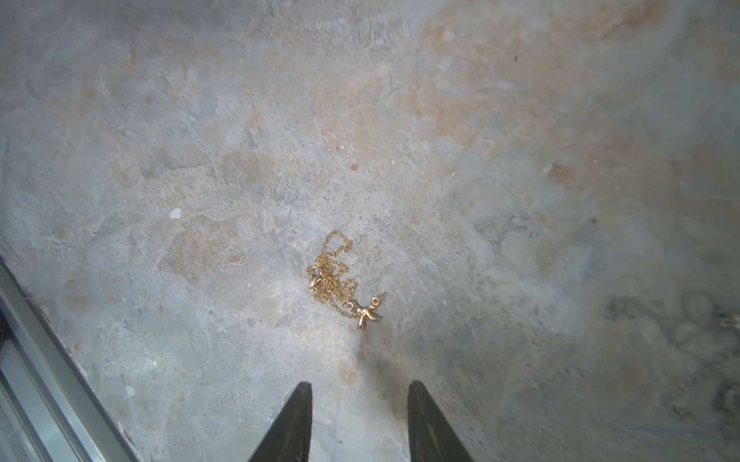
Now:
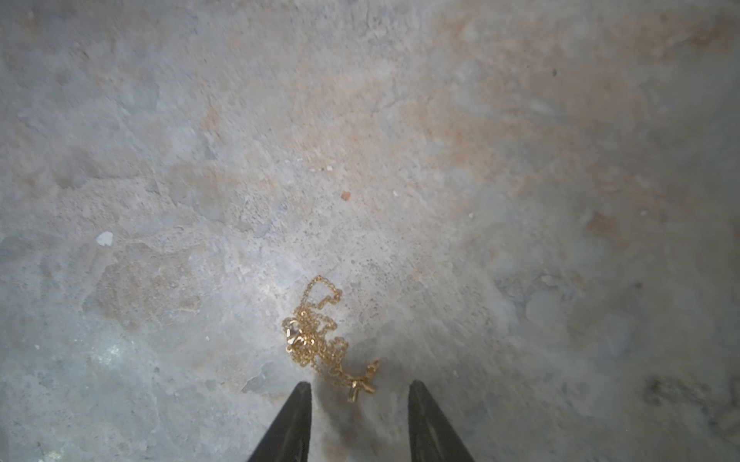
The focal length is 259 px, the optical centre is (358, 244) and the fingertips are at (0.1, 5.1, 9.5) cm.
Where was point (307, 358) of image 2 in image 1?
[326, 296]
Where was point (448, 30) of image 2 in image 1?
[431, 35]
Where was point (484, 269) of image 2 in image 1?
[465, 216]
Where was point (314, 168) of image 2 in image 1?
[330, 148]
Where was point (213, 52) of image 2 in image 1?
[256, 70]
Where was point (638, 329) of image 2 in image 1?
[597, 257]
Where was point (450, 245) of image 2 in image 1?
[437, 199]
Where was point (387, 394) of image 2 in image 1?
[389, 323]
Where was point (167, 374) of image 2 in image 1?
[218, 315]
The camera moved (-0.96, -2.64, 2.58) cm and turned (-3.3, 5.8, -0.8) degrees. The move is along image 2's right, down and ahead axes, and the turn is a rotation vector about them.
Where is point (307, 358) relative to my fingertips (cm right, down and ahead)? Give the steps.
In image 1: (326, 296)
Lens distortion: small
With the camera's turn undone = (326, 296) rotated by (3.3, -5.8, 0.8) degrees = (299, 281)
Parallax in y = 281 − 358 = -77 px
Pixels from centre = 281 − 244 = 37 px
Depth = (focal length × move down − pixels from centre × move ahead) / parallax = (259 × (-2.64) − 37 × 2.58) / (-77) = (-683.76 − 95.46) / (-77) = -779.22 / (-77) = 10.1 cm
Right of the camera ≈ -2.0 cm
Down from the camera ≈ 4.1 cm
From the fingertips = (right, down, depth) − fingertips = (-2.0, 4.1, 10.1) − (0.1, 5.1, 9.5) = (-2.1, -1.0, 0.6) cm
If I closed now, would that point be between the fingertips? maybe
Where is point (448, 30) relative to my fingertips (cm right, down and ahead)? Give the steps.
In image 1: (431, 35)
Lens distortion: small
With the camera's turn undone = (431, 35) rotated by (3.3, -5.8, 0.8) degrees = (409, 16)
Parallax in x = 409 − 448 = -39 px
Pixels from centre = 409 − 358 = 51 px
Depth = (focal length × move right − pixels from centre × move ahead) / parallax = (259 × (-0.96) − 51 × 2.58) / (-39) = (-248.64 − 131.58) / (-39) = -380.22 / (-39) = 9.7 cm
Right of the camera ≈ 3.4 cm
Down from the camera ≈ -7.4 cm
From the fingertips = (right, down, depth) − fingertips = (3.4, -7.4, 9.7) − (0.1, 5.1, 9.5) = (3.3, -12.5, 0.2) cm
If I closed now, would that point be between the fingertips? no
